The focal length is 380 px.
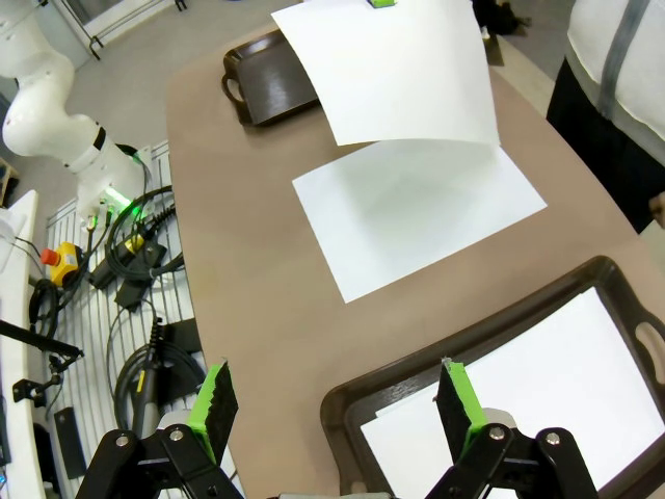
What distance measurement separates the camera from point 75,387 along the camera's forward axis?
633 millimetres

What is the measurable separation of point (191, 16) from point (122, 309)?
11.201 ft

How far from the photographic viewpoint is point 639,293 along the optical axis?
364 mm

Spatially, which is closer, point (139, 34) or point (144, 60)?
point (144, 60)

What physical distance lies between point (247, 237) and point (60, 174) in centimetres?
271.1

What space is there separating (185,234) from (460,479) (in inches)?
21.49

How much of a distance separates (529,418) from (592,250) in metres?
0.229

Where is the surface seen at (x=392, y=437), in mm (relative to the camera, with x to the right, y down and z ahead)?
(60, 187, 365)

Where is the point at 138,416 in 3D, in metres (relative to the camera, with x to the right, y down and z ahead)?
(-0.331, 0.261, 0.531)

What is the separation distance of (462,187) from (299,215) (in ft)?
0.742

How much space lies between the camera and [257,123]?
57.7 cm

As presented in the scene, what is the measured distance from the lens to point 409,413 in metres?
0.372

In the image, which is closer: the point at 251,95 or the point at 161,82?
the point at 251,95

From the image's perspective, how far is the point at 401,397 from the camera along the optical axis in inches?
14.98

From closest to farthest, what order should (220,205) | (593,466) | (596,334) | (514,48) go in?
(593,466) → (596,334) → (220,205) → (514,48)

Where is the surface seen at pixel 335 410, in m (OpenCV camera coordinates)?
(-0.001, 0.157, 0.374)

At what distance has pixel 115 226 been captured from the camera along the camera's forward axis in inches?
28.77

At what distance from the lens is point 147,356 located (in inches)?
23.10

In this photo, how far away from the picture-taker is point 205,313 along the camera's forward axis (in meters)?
0.480

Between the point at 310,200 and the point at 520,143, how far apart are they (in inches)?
12.67

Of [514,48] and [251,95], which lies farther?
[514,48]

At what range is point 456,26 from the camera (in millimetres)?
310

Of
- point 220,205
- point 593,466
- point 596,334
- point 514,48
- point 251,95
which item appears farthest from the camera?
point 514,48
